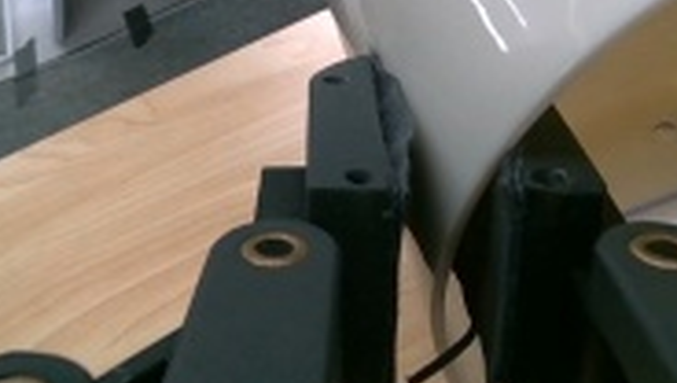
[request] Camera distance of the surface at [667, 322]? Report lengths in centimeters.
[reply] About 6.5 cm.
[request] Could you work out the distance between the surface at [71, 204] and the surface at [218, 362]? Report lengths in centimeters.
[reply] About 34.4 cm.
[request] what depth is the surface at [218, 362] at
Report lengths in centimeters.
[reply] About 6.1 cm.
[request] Distance of the surface at [141, 16] from the lens? Report lengths in centimeters.
[reply] About 165.6 cm.
[request] Range to the surface at [645, 289]? Report lengths in centimeters.
[reply] About 6.9 cm.
[request] Work out how far the surface at [137, 163] is from the camera's viewpoint. Report lengths in centimeters.
[reply] About 39.0 cm.
[request] Is the surface at [71, 204] more remote from the camera than the surface at [516, 355]?
[reply] Yes.
